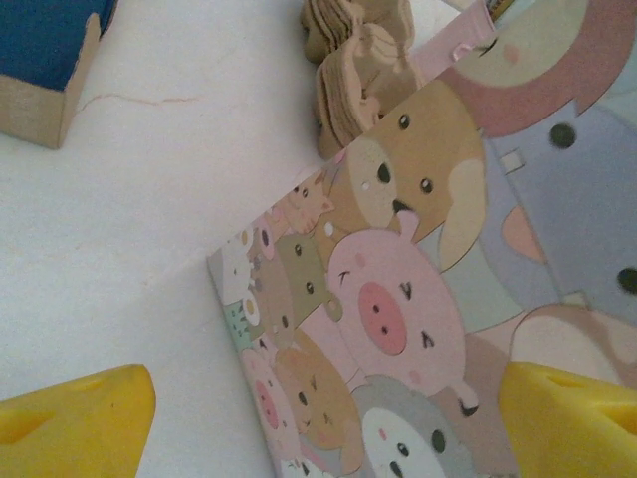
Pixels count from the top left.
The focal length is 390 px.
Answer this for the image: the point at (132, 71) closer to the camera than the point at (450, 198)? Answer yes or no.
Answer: No.
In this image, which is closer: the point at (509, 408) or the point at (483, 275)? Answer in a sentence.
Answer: Comparing the point at (509, 408) and the point at (483, 275), the smaller distance from the camera belongs to the point at (509, 408).
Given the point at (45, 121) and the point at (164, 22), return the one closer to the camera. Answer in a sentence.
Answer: Of the point at (45, 121) and the point at (164, 22), nearest the camera position is the point at (45, 121).
